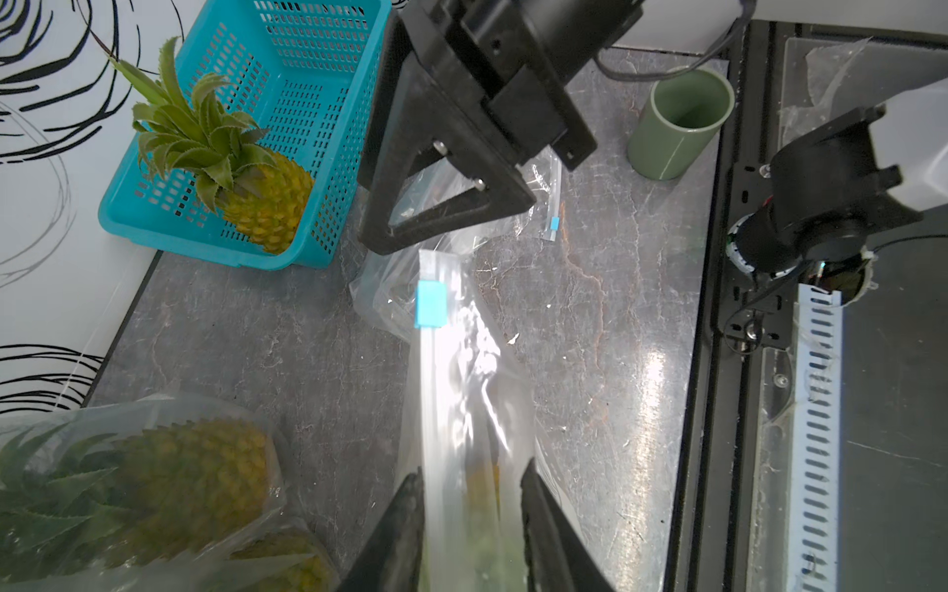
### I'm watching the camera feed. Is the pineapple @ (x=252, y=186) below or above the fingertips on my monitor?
above

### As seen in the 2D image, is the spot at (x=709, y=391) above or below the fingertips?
above

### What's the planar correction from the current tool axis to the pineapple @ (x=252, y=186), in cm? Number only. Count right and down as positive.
(-20.5, -3.7)

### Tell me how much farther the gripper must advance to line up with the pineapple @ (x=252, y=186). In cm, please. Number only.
26.0

